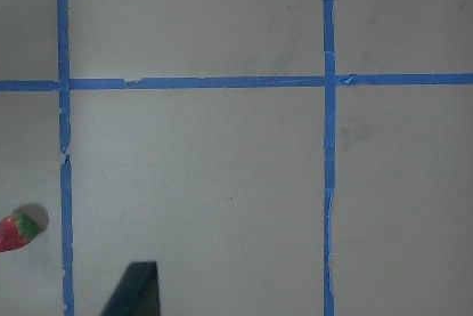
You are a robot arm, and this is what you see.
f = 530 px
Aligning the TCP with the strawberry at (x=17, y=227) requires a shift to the left.
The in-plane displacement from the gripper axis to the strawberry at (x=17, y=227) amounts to 24.5 centimetres left and 10.4 centimetres down.
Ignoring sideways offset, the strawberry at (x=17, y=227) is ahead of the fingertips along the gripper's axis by 29.6 centimetres.
